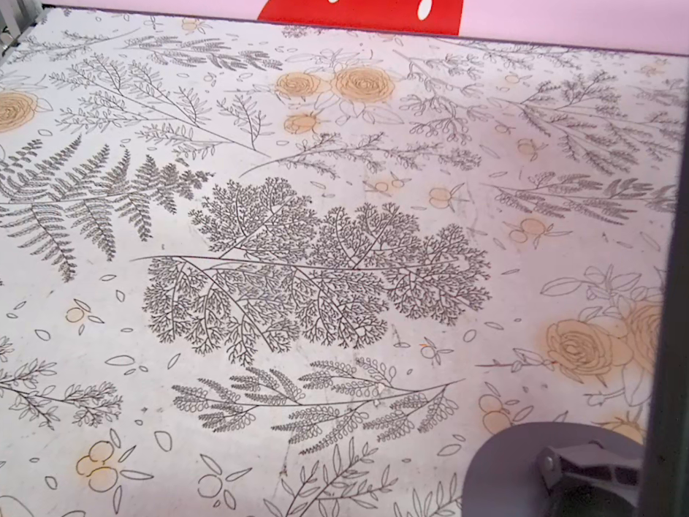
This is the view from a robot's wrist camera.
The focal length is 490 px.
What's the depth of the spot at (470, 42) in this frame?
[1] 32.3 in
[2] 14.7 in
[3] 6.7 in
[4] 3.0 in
2
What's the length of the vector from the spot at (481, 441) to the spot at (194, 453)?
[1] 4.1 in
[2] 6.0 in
1
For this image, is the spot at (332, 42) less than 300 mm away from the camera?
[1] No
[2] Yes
1
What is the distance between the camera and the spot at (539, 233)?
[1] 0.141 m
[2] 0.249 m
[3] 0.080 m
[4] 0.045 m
2
